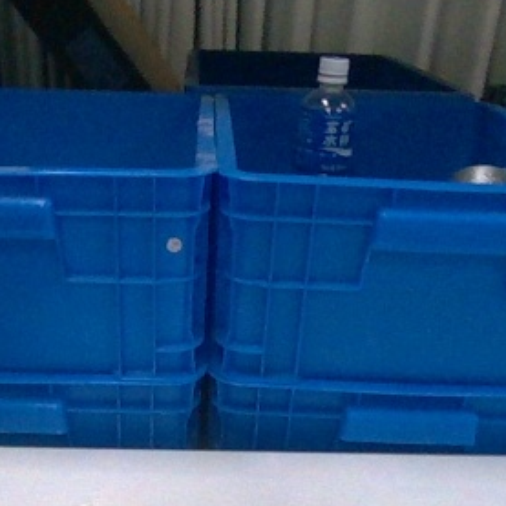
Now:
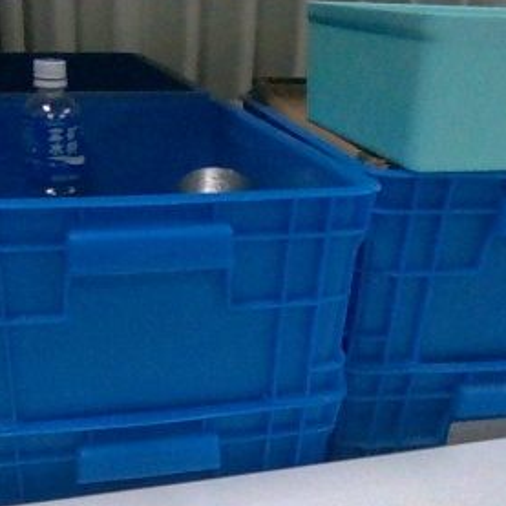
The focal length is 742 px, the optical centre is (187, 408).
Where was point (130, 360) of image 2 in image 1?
[408, 333]
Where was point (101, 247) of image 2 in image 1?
[409, 225]
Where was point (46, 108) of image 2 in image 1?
[324, 102]
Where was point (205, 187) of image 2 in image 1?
[477, 183]
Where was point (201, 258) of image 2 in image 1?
[498, 243]
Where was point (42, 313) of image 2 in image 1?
[340, 281]
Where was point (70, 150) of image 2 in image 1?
[342, 142]
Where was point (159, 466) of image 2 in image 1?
[417, 436]
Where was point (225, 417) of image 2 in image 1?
[486, 398]
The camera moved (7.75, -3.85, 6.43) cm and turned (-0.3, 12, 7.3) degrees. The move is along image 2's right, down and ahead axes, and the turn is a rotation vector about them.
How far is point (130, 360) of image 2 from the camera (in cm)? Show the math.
Match in image 1: (408, 333)
Lens distortion: small
Corrected for the turn = (408, 333) rotated by (0.3, -12, -7.3) degrees = (236, 315)
Disparity in x = 236 - 130 = 106 px
Pixels from centre = 236 - 187 = 49 px
Depth = (focal length * move right - pixels from centre * move ahead) / disparity = (742 * 7.75 - 49 * 6.43) / 106 = (5750.5 - 315.07) / 106 = 5435.43 / 106 = 51.3 cm
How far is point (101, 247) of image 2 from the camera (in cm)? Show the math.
Match in image 1: (409, 225)
Lens distortion: small
Corrected for the turn = (409, 225) rotated by (0.3, -12, -7.3) degrees = (224, 211)
Disparity in x = 224 - 101 = 123 px
Pixels from centre = 224 - 187 = 37 px
Depth = (focal length * move right - pixels from centre * move ahead) / disparity = (742 * 7.75 - 37 * 6.43) / 123 = (5750.5 - 237.91) / 123 = 5512.59 / 123 = 44.8 cm
